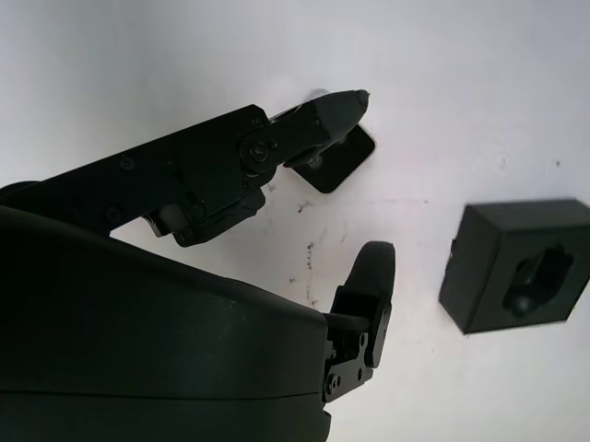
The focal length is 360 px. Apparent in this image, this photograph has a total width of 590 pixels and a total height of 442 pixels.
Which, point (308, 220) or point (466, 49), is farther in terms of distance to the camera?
point (308, 220)

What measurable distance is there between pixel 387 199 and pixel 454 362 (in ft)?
0.66

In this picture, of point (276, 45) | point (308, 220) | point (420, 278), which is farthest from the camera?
point (420, 278)

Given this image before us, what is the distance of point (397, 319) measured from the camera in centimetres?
29.5

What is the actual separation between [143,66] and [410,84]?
139 millimetres

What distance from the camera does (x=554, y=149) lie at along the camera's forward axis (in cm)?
23.5

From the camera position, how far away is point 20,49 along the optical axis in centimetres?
16.4

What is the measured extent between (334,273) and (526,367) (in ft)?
0.84

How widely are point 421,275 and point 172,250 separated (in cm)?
18.0

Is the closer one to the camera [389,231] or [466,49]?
[466,49]

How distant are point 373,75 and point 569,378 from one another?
0.40 m

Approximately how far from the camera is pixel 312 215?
9.17 inches

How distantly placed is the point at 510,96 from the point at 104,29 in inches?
8.62

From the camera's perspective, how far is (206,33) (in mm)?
171

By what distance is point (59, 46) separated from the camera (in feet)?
0.54

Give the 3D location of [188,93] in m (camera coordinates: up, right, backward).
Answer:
(0.066, -0.058, -0.184)

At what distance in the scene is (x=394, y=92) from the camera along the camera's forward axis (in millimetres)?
199

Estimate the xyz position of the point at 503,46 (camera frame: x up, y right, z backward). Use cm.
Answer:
(9.6, 11.0, -19.6)

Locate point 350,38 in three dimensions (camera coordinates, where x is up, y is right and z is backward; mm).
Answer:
(93, 24, -182)

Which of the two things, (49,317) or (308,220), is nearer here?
(49,317)

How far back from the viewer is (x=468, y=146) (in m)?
0.22

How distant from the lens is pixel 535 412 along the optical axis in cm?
41.6

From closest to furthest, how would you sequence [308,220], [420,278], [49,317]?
[49,317]
[308,220]
[420,278]
